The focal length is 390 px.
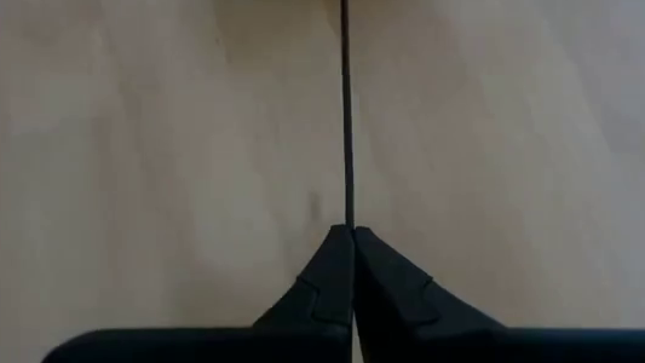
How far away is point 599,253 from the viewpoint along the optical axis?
0.14 metres

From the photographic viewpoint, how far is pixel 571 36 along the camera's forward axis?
0.486 feet

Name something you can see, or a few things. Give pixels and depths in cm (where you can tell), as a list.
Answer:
- thin black wire [345, 104]
- pale wooden desk [104, 116]: 13.9 cm

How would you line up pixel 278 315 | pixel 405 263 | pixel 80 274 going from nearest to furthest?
pixel 278 315 < pixel 405 263 < pixel 80 274

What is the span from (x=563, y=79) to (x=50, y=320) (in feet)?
0.65

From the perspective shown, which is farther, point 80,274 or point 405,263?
point 80,274

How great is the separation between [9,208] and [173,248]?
0.06 meters

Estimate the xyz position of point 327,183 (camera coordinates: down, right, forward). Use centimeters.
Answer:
(0.1, 0.2, 13.7)

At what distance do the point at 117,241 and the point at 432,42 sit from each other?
0.434 ft

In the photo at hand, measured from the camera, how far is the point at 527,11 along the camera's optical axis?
0.15 m

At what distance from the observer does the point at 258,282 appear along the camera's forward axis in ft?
0.43

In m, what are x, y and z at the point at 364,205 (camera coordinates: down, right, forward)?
(0.008, 0.014, 0.136)

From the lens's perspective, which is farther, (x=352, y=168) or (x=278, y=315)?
(x=352, y=168)

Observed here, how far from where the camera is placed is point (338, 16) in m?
0.15

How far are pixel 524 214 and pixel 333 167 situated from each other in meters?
0.07

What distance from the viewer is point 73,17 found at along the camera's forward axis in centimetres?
14.5

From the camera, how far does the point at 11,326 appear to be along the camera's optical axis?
0.13m

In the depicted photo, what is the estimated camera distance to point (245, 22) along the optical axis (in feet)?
0.48
